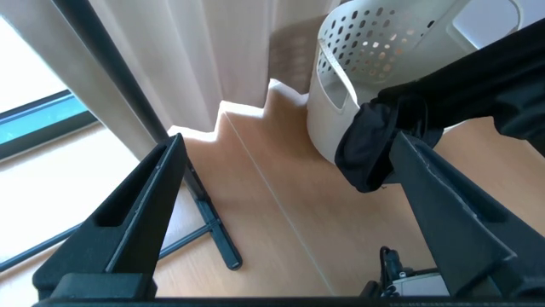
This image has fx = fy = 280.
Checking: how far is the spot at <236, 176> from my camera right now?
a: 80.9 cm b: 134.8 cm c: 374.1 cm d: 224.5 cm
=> a: 80.9 cm
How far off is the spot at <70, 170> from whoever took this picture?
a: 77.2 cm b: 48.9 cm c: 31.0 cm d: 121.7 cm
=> a: 77.2 cm
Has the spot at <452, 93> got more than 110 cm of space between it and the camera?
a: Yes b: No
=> b: No
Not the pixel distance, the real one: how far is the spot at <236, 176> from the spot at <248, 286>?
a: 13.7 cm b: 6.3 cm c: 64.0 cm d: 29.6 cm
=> d: 29.6 cm
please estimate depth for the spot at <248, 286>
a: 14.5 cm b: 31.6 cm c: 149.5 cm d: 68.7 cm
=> d: 68.7 cm
